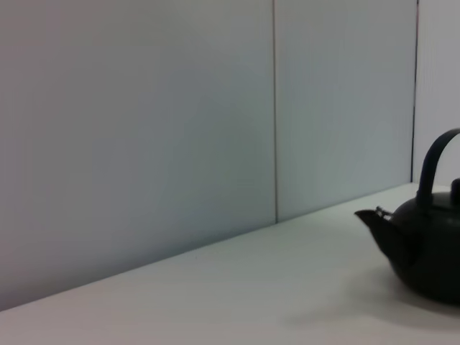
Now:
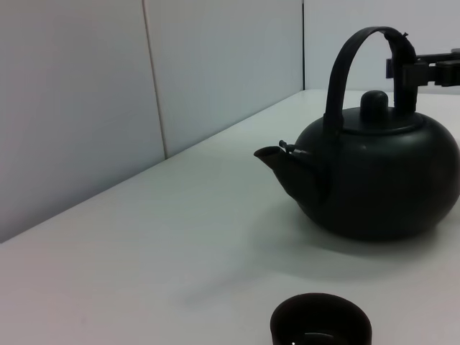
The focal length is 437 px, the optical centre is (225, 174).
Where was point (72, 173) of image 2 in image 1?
[203, 222]
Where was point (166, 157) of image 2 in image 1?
[276, 222]
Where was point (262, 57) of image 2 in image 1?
[371, 148]
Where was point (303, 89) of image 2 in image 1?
[410, 181]
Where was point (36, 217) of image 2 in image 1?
[173, 251]
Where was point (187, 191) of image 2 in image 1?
[293, 249]
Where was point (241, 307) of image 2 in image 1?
[333, 335]
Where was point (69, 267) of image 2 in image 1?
[198, 287]
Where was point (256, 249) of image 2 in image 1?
[350, 298]
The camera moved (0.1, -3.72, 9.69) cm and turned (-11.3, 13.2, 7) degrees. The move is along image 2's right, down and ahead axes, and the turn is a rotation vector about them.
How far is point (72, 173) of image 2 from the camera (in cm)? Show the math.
Same point in image 1: (203, 222)
Lens distortion: small
Without the rotation = (203, 222) rotated by (11.3, -13.2, -7) degrees = (100, 144)
Shift in y = 144 − 173 = -29 px
Pixels from centre = 144 − 174 = -30 px
Depth = (focal length × move down − pixels from centre × move ahead) ÷ shift = (437 × (-3.72) − (-30) × 9.69) ÷ (-29) = (-1625.64 − (-290.7)) ÷ (-29) = -1334.94 ÷ (-29) = 46.0 cm
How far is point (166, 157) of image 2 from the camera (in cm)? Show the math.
Same point in image 1: (276, 222)
Lens distortion: small
Without the rotation = (276, 222) rotated by (11.3, -13.2, -7) degrees = (175, 135)
Shift in y = 135 − 157 = -22 px
Pixels from centre = 135 − 174 = -39 px
Depth = (focal length × move down − pixels from centre × move ahead) ÷ shift = (437 × (-3.72) − (-39) × 9.69) ÷ (-22) = (-1625.64 − (-377.91)) ÷ (-22) = -1247.73 ÷ (-22) = 56.7 cm
